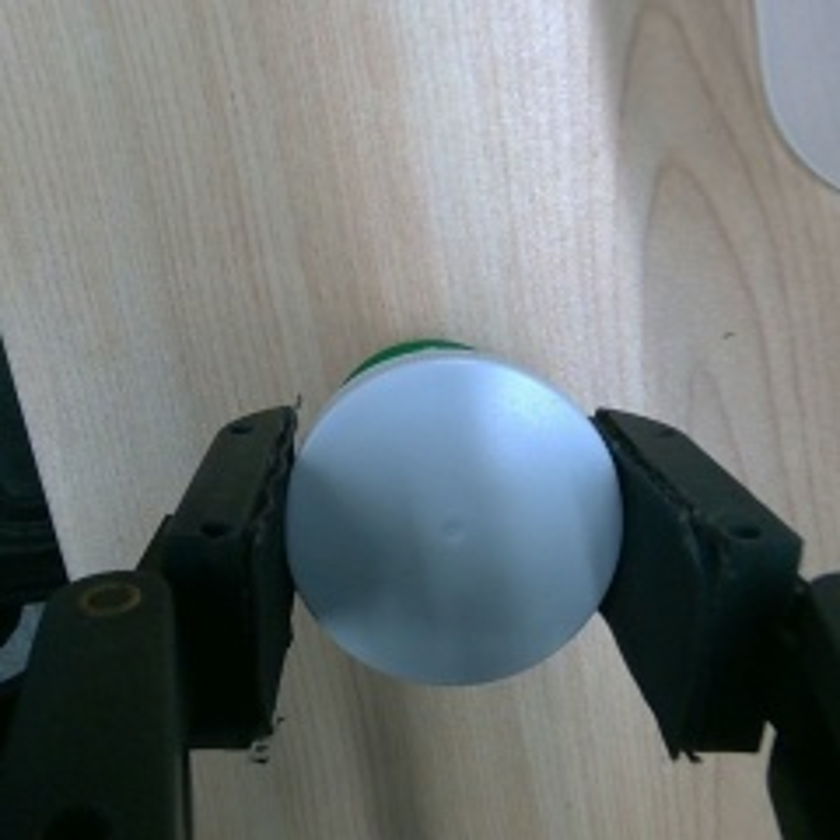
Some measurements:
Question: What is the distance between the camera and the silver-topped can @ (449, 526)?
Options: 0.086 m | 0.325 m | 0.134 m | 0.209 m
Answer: 0.086 m

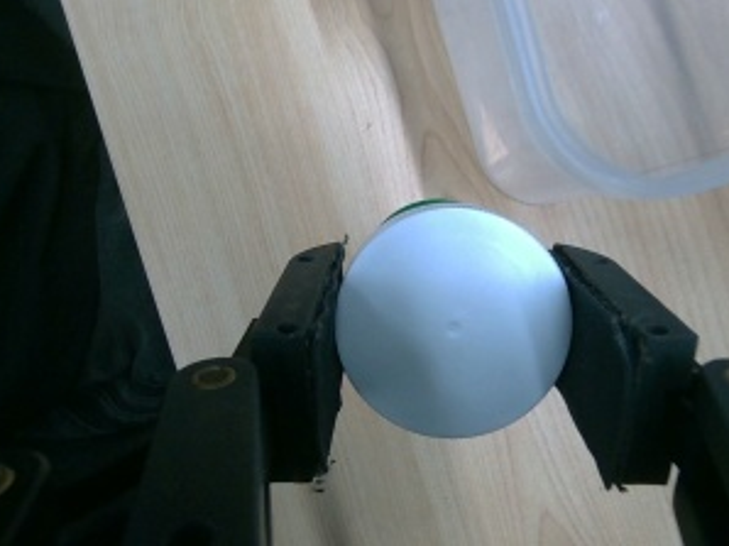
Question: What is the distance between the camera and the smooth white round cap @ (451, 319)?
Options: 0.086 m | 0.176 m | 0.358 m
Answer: 0.086 m

